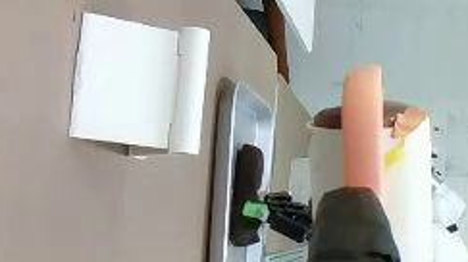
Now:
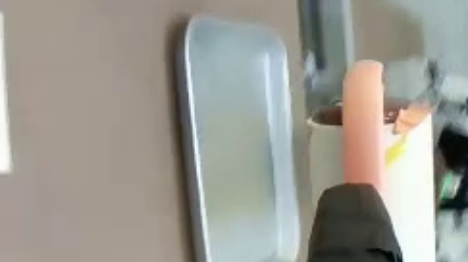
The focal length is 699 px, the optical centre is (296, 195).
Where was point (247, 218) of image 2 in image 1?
[232, 254]
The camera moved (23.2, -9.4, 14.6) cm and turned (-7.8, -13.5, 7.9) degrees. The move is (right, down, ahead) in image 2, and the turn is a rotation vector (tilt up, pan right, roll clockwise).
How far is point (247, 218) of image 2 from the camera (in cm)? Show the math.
In image 1: (232, 254)
Lens distortion: small
With the camera's turn undone = (232, 254) rotated by (7.8, 13.5, -7.9) degrees = (399, 155)
Disparity in x = 399 − 247 = 152 px
Pixels from centre = 399 − 296 = 103 px
Depth = (focal length × move right − pixels from centre × move ahead) / disparity = (699 × 23.2 − 103 × 14.6) / 152 = (16216.8 − 1503.8) / 152 = 14713 / 152 = 96.8 cm
